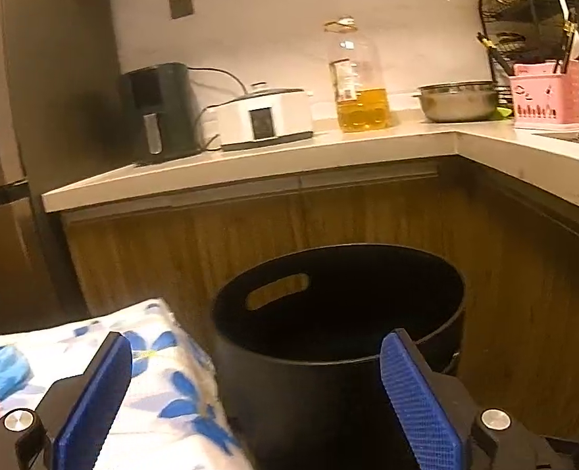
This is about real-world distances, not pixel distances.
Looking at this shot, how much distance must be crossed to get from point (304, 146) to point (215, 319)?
21.59 inches

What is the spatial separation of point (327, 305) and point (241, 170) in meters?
0.455

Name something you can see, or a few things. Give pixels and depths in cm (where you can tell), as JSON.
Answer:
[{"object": "bin", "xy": [336, 352]}, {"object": "worktop", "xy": [256, 162], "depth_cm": 82.6}, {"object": "oil bottle", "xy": [356, 83], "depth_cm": 107.6}]

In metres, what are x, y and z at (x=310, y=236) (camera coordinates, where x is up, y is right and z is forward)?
(-0.004, 0.044, 0.873)

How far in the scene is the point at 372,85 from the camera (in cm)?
109.3

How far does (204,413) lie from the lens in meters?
0.347

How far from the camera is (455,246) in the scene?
2.754ft

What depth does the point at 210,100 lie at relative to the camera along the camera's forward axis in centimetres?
133.8

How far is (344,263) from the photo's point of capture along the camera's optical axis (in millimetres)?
450

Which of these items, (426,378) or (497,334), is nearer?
(426,378)

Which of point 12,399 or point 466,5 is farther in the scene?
point 466,5

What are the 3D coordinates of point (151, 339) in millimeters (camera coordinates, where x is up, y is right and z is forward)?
(-128, -167, 465)

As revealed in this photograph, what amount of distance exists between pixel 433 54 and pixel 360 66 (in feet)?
1.192

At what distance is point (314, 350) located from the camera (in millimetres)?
453

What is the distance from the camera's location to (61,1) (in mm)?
948

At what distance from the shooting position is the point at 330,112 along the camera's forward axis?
1317 millimetres

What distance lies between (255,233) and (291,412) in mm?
640
